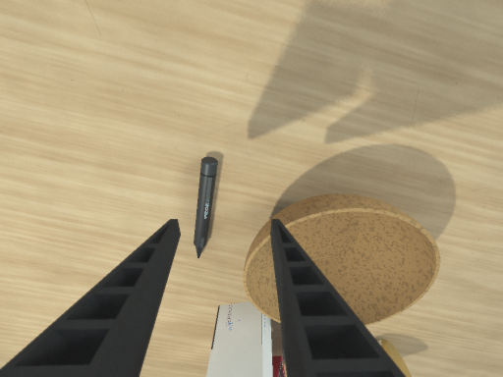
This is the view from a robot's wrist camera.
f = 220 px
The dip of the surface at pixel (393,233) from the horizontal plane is 51 deg.
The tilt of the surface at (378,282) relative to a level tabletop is 61 deg.
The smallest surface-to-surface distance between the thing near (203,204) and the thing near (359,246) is 4.8 cm.
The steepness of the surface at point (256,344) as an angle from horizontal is 90 deg.
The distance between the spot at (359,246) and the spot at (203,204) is 16.0 cm.
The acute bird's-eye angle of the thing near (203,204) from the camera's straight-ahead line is 8 deg.
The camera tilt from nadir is 31 deg.
